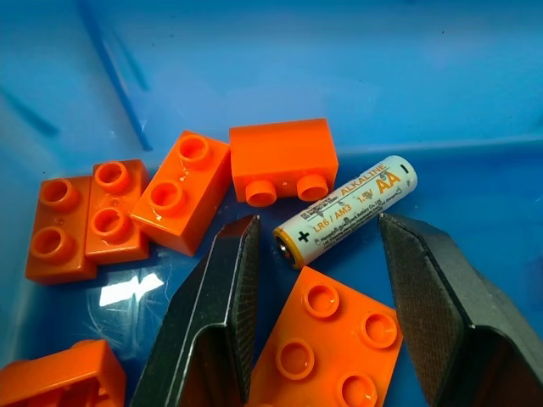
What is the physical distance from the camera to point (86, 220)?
9.9cm

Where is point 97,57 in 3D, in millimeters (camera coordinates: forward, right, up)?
(84, -43, 37)

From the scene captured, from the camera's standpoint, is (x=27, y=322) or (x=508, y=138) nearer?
(x=27, y=322)

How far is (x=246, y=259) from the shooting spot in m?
0.08

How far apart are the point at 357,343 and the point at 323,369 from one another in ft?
0.04

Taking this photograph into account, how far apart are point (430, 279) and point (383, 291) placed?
3.3 centimetres

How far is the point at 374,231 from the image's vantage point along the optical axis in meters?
0.11

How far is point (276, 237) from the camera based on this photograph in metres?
0.10

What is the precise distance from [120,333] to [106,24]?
81 mm

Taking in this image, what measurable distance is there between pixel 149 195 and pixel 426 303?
0.239ft

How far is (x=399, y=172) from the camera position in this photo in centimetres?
10.7

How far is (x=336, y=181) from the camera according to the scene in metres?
0.12

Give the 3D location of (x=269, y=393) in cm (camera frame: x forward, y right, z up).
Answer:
(8.0, 0.0, -4.5)

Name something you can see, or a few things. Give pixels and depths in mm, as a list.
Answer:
- small silver-grey AA battery [345,210]: 100 mm

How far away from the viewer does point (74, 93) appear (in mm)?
92

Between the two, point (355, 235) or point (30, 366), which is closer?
point (30, 366)

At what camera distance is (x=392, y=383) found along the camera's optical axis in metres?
0.09

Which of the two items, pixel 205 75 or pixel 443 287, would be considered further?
pixel 205 75
